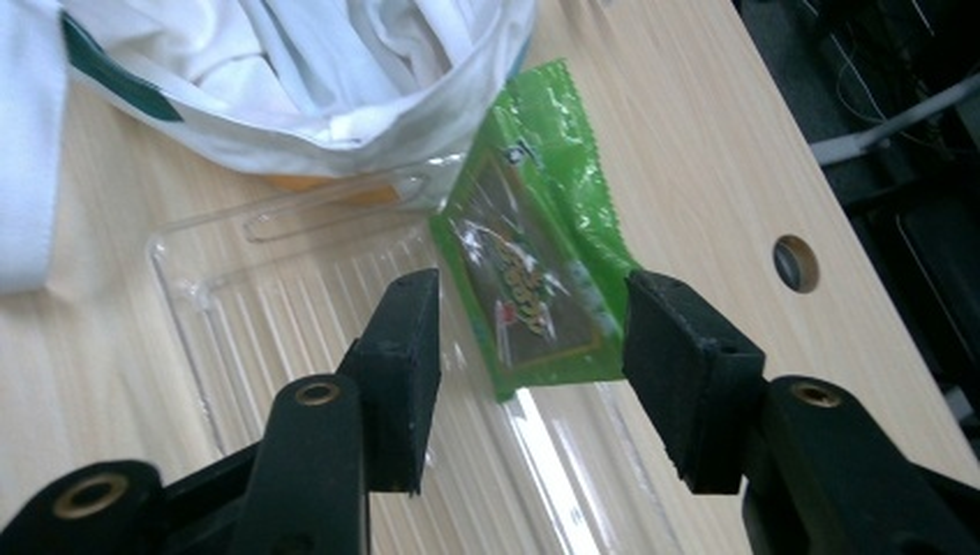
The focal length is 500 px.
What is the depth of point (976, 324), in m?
0.807
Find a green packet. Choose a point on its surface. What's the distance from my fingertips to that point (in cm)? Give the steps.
Where the fingertips would meet: at (529, 306), depth ≈ 11.2 cm
Green packet: at (525, 225), depth ≈ 18.9 cm
Forward = object depth - fingertip depth = 18.9 - 11.2 = 7.7 cm
Right of the fingertips ≈ 0.5 cm
Down from the fingertips ≈ -2.6 cm
Distance = sqrt(forward^2 + right^2 + down^2) = sqrt(7.7^2 + 0.5^2 + (-2.6)^2) = 8.1 cm
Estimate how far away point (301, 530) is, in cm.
4.7
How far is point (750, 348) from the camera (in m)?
0.072
